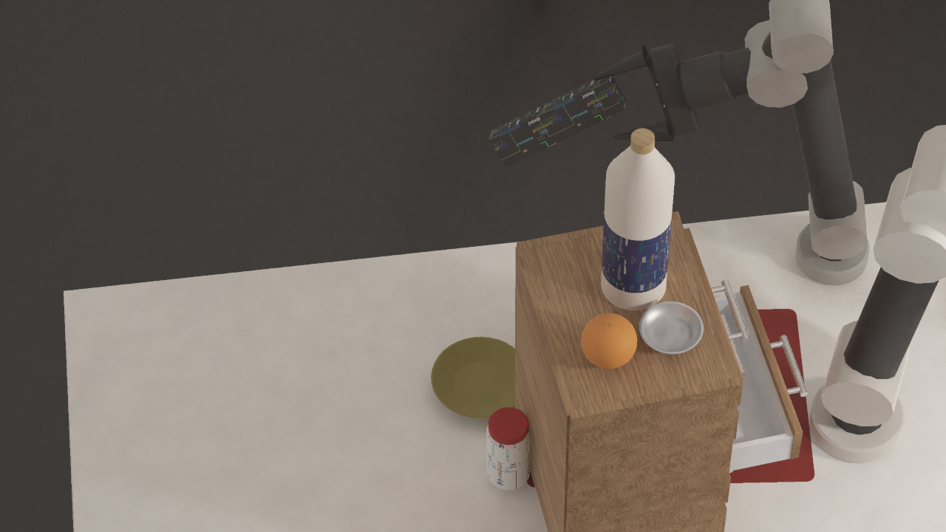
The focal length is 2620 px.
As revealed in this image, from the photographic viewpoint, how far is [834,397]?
148.40 inches

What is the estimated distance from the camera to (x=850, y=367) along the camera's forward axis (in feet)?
12.293

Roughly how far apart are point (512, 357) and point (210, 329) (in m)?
0.469

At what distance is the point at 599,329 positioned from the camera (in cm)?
341.4

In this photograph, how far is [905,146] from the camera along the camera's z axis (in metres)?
5.216

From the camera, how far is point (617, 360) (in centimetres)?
341.6

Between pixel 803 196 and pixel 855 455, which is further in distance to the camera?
pixel 803 196

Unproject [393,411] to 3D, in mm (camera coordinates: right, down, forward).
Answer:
(-119, 219, 3930)

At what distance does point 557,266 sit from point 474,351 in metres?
0.455

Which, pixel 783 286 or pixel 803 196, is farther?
pixel 803 196

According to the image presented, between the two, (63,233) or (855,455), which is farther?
(63,233)

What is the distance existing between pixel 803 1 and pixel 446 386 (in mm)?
802

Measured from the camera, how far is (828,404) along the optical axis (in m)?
3.787

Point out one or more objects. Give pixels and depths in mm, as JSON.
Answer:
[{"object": "bottle", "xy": [637, 224], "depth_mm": 3363}, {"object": "jar", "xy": [508, 448], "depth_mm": 3749}]

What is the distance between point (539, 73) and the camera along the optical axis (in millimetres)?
5342

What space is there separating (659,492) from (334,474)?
52.7 centimetres

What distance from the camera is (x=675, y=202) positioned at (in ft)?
16.860

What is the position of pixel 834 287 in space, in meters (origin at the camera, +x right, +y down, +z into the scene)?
(0.560, 0.033, 4.059)
